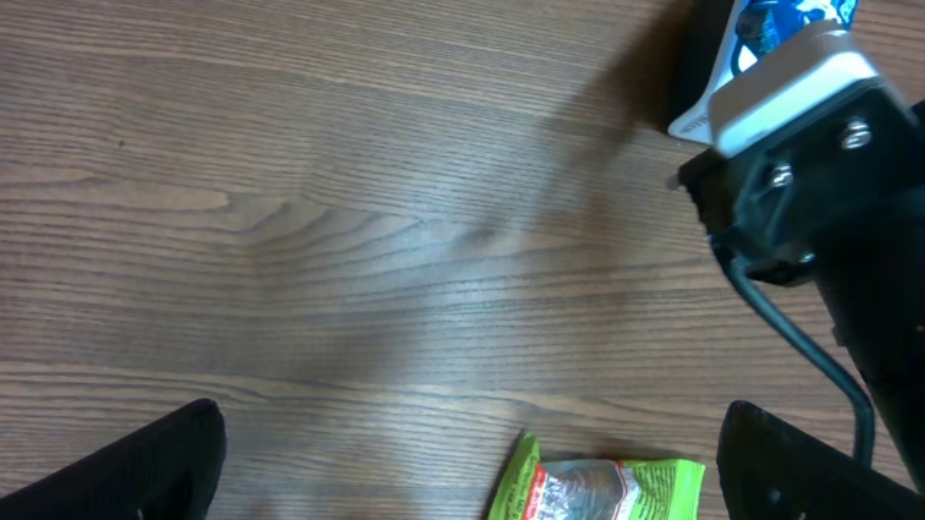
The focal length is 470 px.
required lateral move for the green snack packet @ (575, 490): right
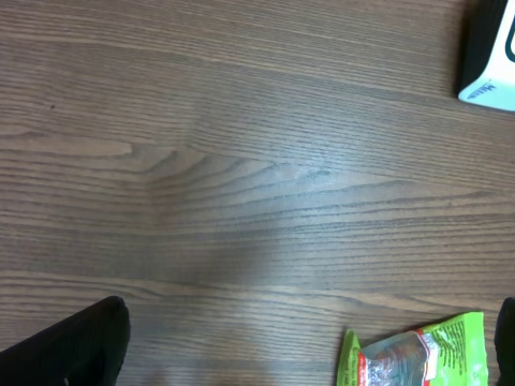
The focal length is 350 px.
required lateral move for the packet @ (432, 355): right
